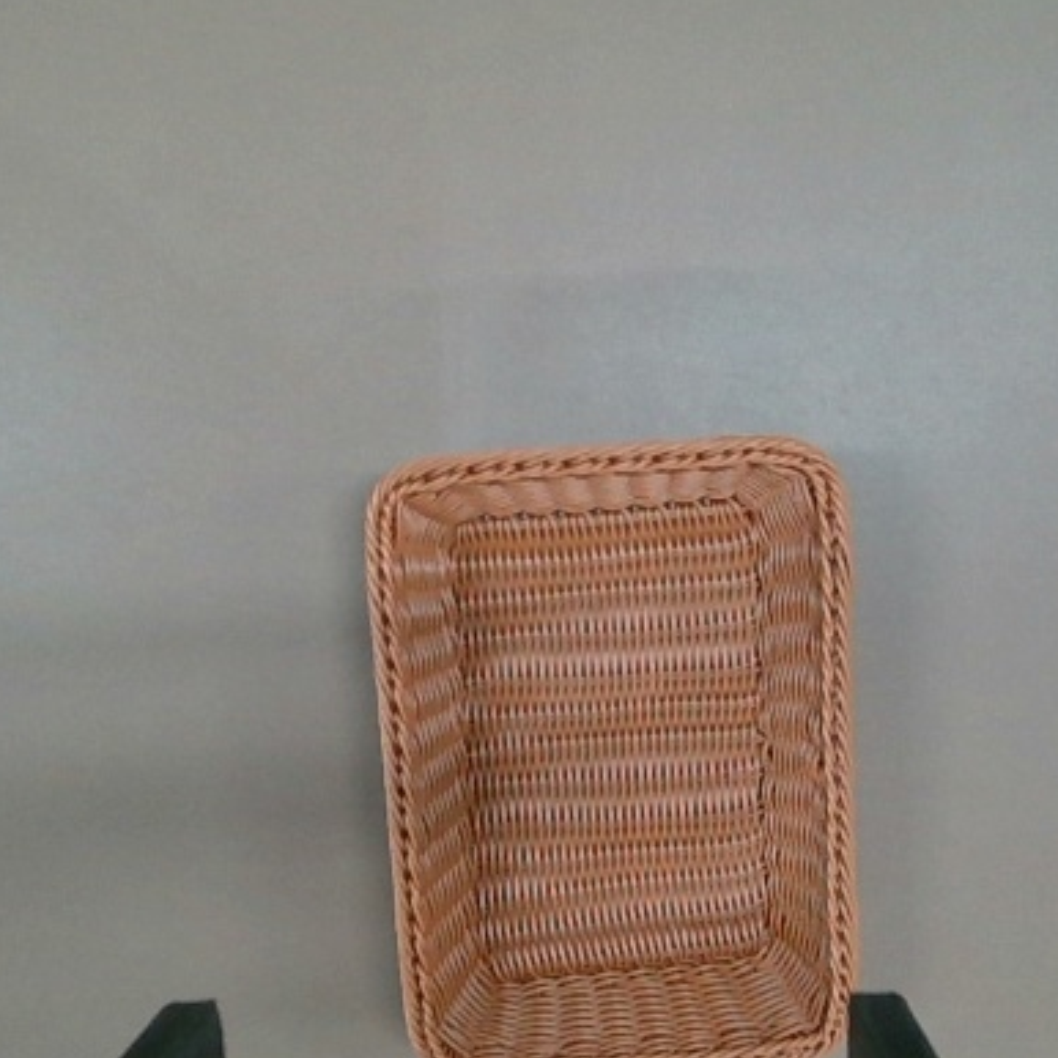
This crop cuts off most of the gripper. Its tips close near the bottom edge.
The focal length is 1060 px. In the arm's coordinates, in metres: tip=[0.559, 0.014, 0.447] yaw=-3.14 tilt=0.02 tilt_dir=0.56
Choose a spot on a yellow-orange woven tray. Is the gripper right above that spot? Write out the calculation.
Yellow-orange woven tray: at (609, 623)
Where the gripper would land: (592, 637)
Error right in the picture ≈ 0.010 m
Error up in the picture ≈ 0.008 m
Picture right, in the arm's axes = (cos(yaw), sin(yaw)) = (cos(-3.14), sin(-3.14)) = (-1.000, -0.002)
Picture up, in the arm's axes = (-sin(yaw), cos(yaw)) = (0.002, -1.000)
Move = error right × picture right + error up × picture up = 0.010 × (-1.000, -0.002) + 0.008 × (0.002, -1.000) = (-0.010, -0.008) m
New position = tip + move = (0.559, 0.014) + (-0.010, -0.008) = (0.549, 0.006) m
Length of the move = √((-0.010)² + (-0.008)²) = 0.013 m
Lined up (within 0.02 m)? 0.013 < 0.02, so yes
